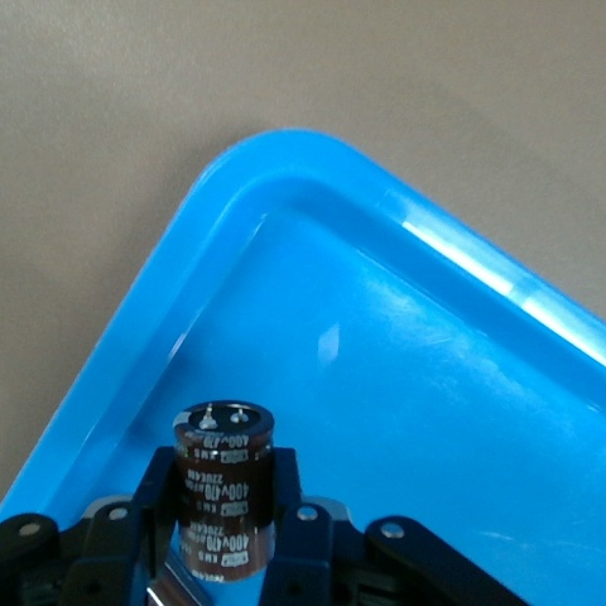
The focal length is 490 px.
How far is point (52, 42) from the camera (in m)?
0.174
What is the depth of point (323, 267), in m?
0.184
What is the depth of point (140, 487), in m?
0.135
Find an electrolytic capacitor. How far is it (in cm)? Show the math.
Position in the image: (224, 485)
Edges: (223, 400), (225, 582)
Size in the image = √((225 − 223)² + (582 − 400)²) = 182 px
Actual size ≈ 5.1 cm
Depth = focal length × actual size ÷ size in the image = 490 × 5.1 ÷ 182 = 13.7 cm
